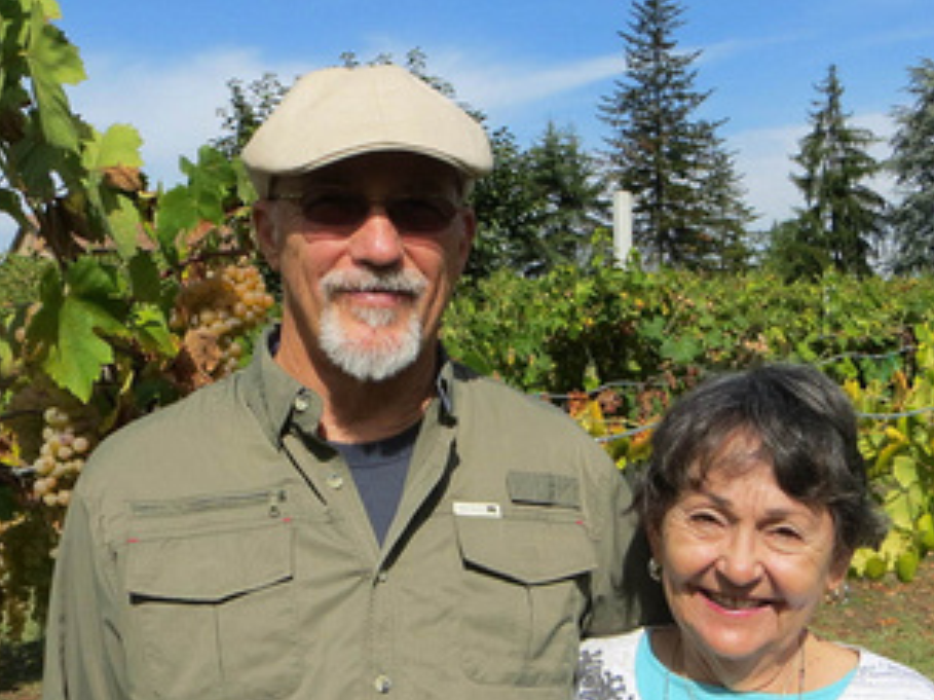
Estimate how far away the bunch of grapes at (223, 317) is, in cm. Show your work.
Opposite edges: (224, 264), (224, 376)
True size ≈ 19.6 cm
Size in pixels = 376 - 264 = 112 px
Focal length ≈ 1280 px
Depth = focal length * true size / size in pixels = 1280 * 19.6 / 112 = 224.0 cm
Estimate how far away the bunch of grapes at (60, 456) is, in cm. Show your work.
Opposite edges: (71, 411), (53, 508)
True size ≈ 15.6 cm
Size in pixels = sqrt((71 - 53)^2 + (508 - 411)^2) = 99 px
Depth = focal length * true size / size in pixels = 1280 * 15.6 / 99 = 201.7 cm
